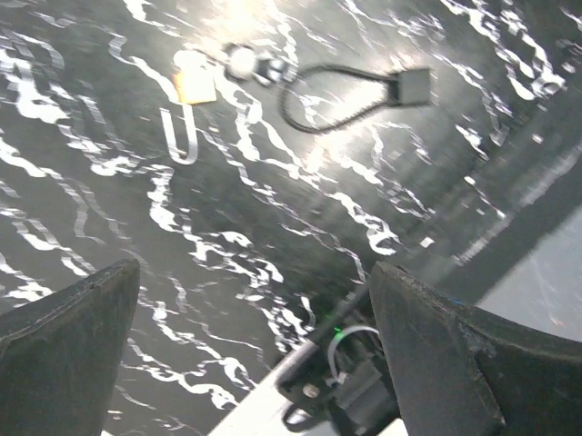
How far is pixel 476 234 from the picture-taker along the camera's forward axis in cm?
43.7

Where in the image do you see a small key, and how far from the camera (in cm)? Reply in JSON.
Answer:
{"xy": [244, 62], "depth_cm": 34.0}

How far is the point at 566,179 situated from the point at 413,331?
1.371 ft

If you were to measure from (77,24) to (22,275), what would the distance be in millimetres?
247

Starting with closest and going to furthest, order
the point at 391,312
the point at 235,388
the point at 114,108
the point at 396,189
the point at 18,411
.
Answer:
the point at 18,411, the point at 391,312, the point at 114,108, the point at 396,189, the point at 235,388

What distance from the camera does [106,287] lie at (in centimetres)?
11.4

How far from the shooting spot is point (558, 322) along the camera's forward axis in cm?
48.5

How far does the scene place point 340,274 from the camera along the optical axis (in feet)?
1.40

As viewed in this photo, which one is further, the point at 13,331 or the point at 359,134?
the point at 359,134

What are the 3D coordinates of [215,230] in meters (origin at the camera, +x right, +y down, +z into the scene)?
(-0.076, 0.012, 0.390)

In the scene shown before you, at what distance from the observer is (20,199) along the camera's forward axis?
0.35 m

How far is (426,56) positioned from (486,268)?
236 millimetres

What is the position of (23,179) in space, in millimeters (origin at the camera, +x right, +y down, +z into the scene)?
(-252, -36, 348)

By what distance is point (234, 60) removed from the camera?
33.9 cm

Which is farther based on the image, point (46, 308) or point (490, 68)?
point (490, 68)

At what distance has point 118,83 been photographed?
34.0 cm

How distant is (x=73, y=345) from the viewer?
3.68 inches

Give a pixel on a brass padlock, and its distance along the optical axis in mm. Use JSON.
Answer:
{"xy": [195, 86], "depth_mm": 343}

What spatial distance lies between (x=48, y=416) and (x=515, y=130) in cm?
45.0
